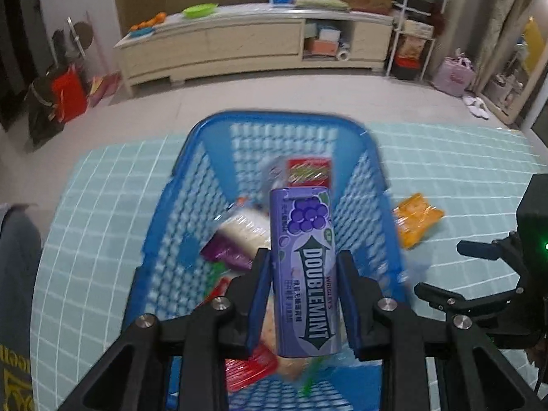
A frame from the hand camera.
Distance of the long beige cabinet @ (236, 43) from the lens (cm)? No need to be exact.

124 cm

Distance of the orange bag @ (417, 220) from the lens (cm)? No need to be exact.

32 cm

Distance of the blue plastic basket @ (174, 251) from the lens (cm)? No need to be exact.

18 cm

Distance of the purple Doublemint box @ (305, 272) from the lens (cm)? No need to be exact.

10 cm

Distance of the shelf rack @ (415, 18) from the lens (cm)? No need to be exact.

124 cm

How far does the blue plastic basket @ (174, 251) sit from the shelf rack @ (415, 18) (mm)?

1750 mm

